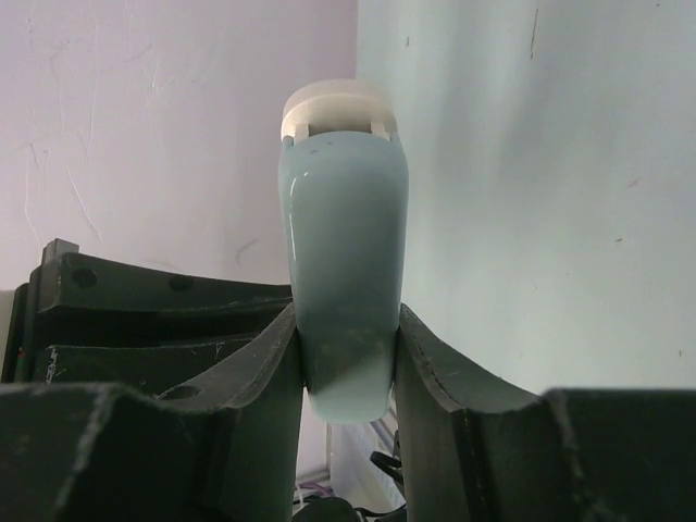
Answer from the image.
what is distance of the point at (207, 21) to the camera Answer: roughly 42.5 cm
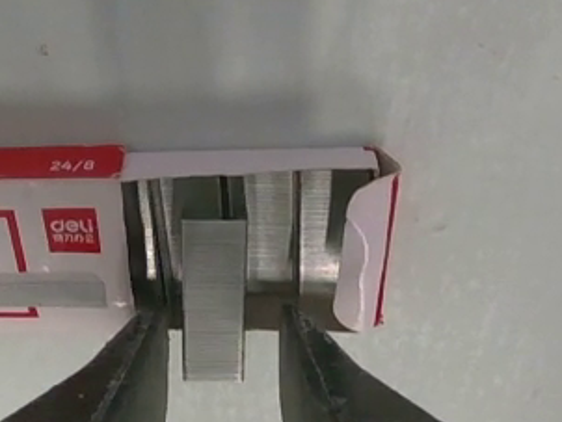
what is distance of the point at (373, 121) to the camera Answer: roughly 13.5 cm
